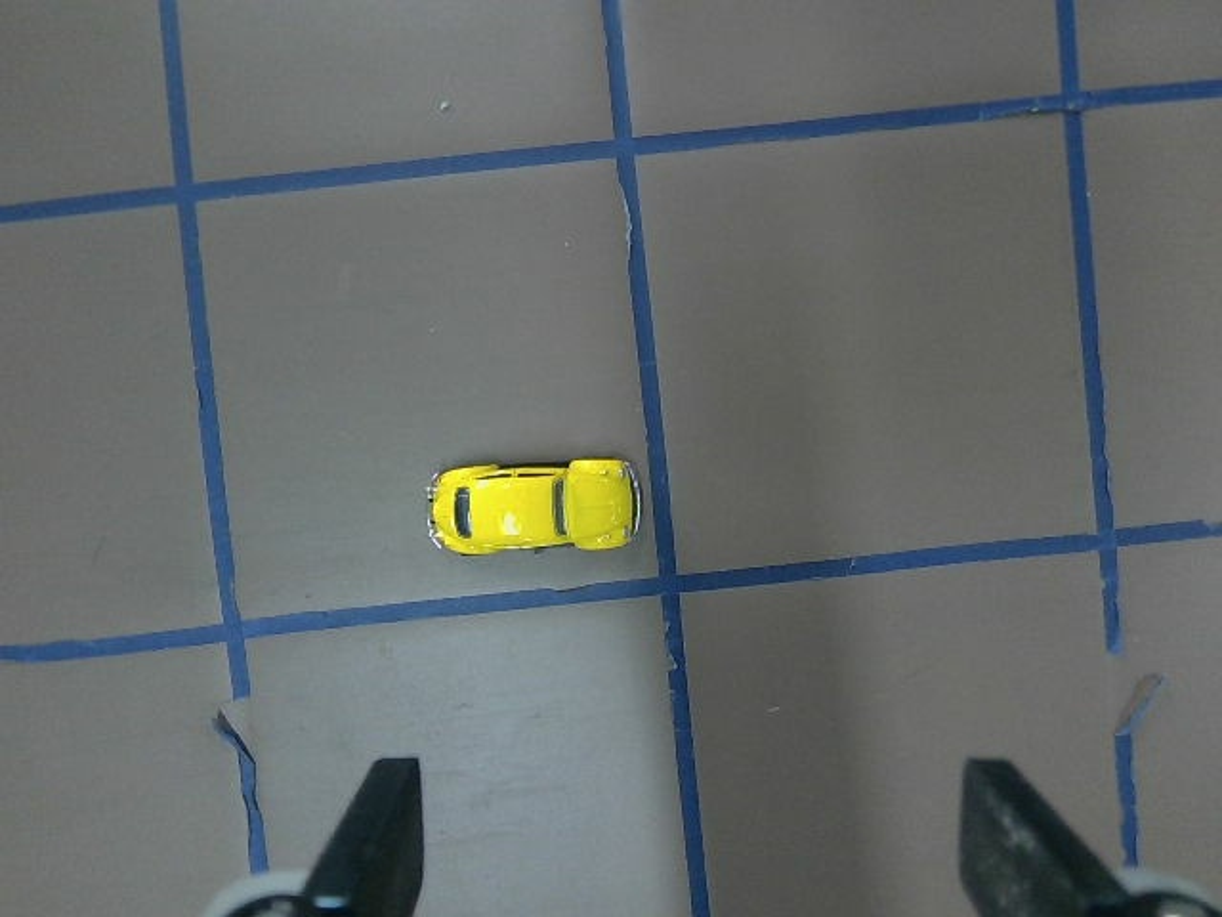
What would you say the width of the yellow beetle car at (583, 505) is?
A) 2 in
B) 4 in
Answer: A)
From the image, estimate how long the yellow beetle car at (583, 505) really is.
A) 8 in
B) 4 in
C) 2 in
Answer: B)
